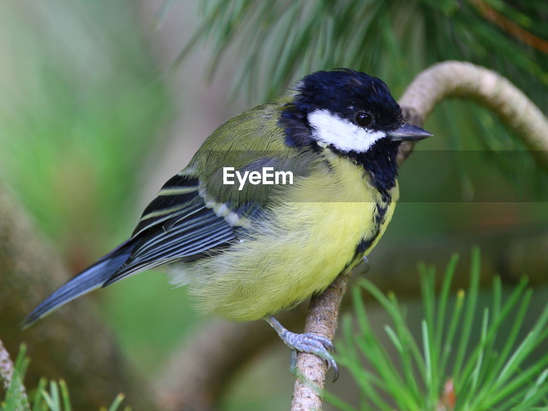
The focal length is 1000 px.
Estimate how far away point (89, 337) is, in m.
0.303
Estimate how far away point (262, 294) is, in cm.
27.3
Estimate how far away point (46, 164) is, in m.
0.319
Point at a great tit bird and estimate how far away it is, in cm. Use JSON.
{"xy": [271, 208], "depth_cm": 27.7}
